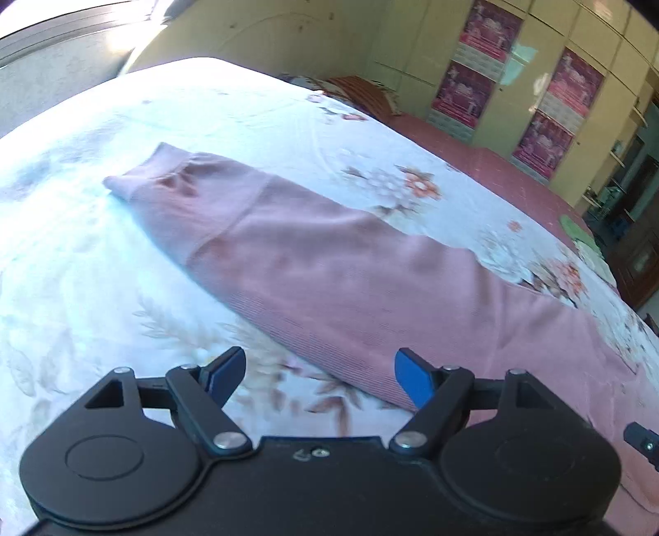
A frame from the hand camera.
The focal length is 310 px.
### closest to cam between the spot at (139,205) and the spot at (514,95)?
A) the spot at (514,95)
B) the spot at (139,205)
B) the spot at (139,205)

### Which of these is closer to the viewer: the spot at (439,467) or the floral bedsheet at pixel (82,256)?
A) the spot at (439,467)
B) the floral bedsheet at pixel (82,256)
A) the spot at (439,467)

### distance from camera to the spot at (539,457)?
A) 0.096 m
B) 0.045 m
B) 0.045 m

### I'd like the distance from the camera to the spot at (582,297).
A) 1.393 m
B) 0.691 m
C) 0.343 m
C) 0.343 m

